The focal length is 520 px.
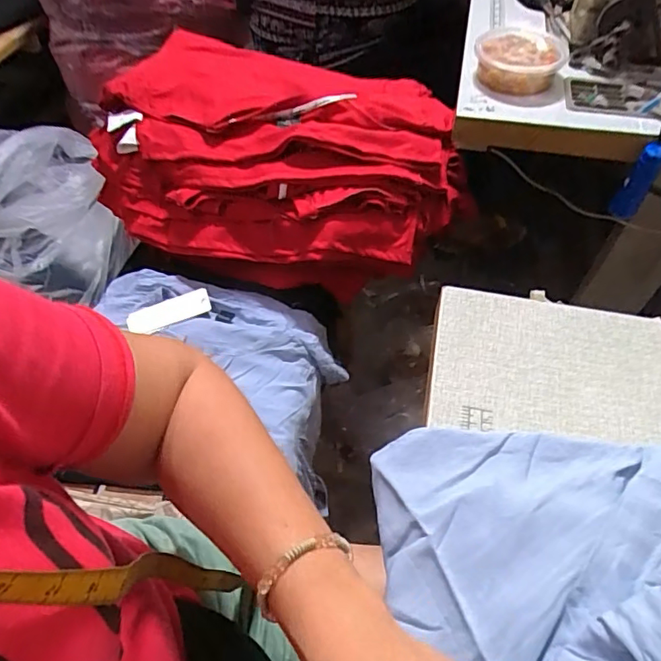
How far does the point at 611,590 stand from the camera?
289 mm

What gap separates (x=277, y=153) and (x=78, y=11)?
79.2 cm

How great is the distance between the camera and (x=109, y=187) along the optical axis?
0.815 meters

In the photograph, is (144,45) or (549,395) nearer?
(549,395)

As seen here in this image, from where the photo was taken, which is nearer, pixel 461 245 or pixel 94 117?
pixel 94 117

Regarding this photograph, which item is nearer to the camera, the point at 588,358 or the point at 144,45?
the point at 588,358

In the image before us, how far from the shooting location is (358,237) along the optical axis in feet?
2.355

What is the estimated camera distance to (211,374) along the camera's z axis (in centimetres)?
34.9

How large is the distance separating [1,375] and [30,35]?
4.829 ft

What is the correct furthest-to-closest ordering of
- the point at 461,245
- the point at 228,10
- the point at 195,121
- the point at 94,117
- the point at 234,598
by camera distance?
1. the point at 461,245
2. the point at 94,117
3. the point at 228,10
4. the point at 195,121
5. the point at 234,598

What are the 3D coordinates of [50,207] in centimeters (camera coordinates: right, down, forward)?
(-61.3, -27.0, 113.2)

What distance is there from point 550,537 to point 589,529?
24mm

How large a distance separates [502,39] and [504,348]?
51.8 centimetres

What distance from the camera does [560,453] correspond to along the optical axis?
0.357 metres

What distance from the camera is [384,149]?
721 mm

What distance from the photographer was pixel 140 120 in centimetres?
77.1

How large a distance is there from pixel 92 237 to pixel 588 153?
102.3cm

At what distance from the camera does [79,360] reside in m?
0.267

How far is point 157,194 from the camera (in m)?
0.772

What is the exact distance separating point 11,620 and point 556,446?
327 mm

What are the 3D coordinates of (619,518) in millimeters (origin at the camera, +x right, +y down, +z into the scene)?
(176, 115, 314)

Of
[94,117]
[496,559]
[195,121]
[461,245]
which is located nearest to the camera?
[496,559]

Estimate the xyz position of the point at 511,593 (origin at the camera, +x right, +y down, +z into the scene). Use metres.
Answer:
(0.103, 0.150, 0.293)
